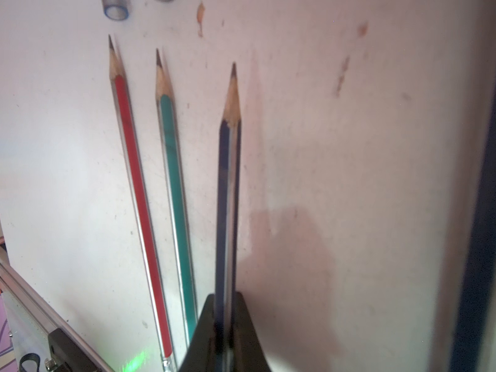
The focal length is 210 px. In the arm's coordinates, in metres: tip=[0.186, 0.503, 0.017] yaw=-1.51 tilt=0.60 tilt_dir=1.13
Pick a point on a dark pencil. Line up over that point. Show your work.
Dark pencil: at (223, 323)
Where the gripper would land: (232, 298)
Error right in the picture ≈ 0.009 m, ignoring height (the point only appears left of the landing spot because of the viewpoint)
Error up in the picture ≈ 0.009 m, ignoring height (the point only appears below the landing spot because of the viewpoint)
Picture right, in the arm's axes = (cos(yaw), sin(yaw)) = (cos(-1.51), sin(-1.51)) = (0.061, -0.998)
Picture up, in the arm's axes = (-sin(yaw), cos(yaw)) = (0.998, 0.061)
Move = error right · picture right + error up · picture up = 0.009 · (0.061, -0.998) + 0.009 · (0.998, 0.061) = (0.010, -0.008) m
New position = tip + move = (0.186, 0.503) + (0.010, -0.008) = (0.196, 0.495) m
Length of the move = √(0.010² + (-0.008)²) = 0.013 m
Lined up to begin with (within 0.02 m)? 0.013 < 0.02, so yes
